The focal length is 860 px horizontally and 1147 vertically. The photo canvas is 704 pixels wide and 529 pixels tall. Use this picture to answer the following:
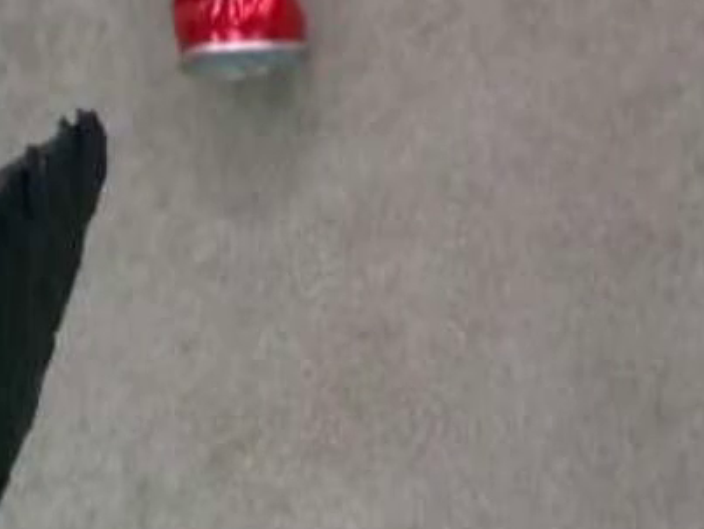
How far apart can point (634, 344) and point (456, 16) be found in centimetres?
12.4

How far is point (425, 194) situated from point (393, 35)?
5.4cm

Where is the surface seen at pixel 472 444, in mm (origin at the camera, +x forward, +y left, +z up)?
(338, -48, -52)

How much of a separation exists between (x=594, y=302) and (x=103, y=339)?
8.32 inches

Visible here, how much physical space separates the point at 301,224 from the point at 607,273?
0.416 ft

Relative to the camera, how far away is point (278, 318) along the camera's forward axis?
36.4 centimetres

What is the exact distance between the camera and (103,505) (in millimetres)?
378

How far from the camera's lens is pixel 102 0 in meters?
0.398

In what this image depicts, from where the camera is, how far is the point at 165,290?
378 millimetres

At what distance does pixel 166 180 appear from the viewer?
382 mm

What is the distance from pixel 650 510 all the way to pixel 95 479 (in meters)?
0.230

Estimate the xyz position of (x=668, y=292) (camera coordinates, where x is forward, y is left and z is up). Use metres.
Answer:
(0.323, -0.122, -0.007)

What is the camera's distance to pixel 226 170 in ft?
1.231

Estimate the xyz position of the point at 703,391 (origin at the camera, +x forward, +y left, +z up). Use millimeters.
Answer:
(317, -132, -35)

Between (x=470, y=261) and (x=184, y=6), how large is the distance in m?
0.137

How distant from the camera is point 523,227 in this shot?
1.114 feet

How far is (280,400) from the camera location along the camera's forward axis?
14.19 inches

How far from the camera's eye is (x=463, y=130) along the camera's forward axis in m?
0.349
